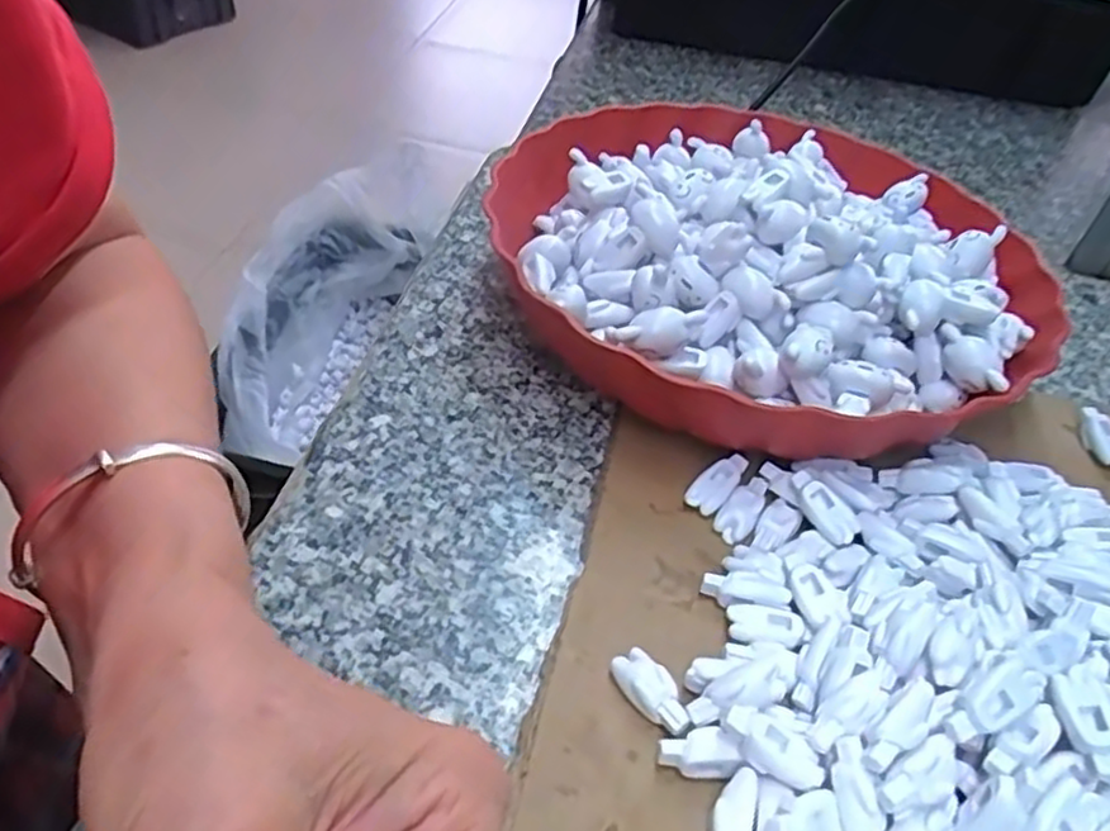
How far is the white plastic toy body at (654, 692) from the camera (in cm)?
24.6
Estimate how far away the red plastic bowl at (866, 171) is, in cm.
37.2
